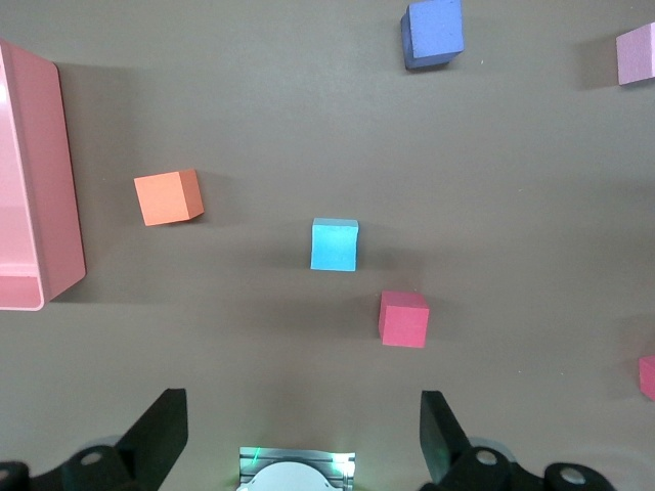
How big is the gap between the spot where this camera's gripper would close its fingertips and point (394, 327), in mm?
394

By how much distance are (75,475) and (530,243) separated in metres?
0.593

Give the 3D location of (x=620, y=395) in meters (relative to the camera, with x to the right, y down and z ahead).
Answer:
(0.464, 0.233, 0.630)

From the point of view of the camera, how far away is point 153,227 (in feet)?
1.879

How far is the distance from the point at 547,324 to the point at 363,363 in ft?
0.939

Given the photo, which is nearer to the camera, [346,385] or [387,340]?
[387,340]

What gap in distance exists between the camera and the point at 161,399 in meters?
0.138

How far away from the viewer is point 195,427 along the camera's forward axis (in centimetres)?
65.7

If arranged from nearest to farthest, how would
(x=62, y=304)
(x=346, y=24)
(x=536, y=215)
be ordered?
(x=346, y=24), (x=536, y=215), (x=62, y=304)

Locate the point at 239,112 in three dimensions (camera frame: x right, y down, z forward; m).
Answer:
(-0.122, -0.185, 0.530)

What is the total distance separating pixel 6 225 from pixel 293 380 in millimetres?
480

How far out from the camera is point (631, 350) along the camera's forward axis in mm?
610

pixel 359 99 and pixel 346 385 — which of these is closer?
pixel 359 99

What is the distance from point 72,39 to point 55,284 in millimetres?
320

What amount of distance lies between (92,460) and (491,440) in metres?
0.695

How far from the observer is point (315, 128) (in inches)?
21.02

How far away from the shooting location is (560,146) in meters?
0.535

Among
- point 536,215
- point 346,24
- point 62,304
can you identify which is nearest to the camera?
point 346,24

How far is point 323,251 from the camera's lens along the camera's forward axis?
1.691 ft

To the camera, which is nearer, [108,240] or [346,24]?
[346,24]

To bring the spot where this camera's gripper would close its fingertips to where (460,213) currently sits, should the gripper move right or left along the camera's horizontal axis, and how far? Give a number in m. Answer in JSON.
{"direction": "right", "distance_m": 0.193}

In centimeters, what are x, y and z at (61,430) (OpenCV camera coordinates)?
(-45.3, 30.4, 66.3)

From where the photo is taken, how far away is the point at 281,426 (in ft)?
2.143

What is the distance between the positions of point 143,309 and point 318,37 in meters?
0.465

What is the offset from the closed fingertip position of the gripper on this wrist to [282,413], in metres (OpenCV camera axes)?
(-0.068, 0.206, 0.483)

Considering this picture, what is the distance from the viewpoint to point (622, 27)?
0.497m

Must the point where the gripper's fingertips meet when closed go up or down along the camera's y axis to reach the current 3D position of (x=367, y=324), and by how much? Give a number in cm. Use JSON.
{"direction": "down", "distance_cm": 5.2}
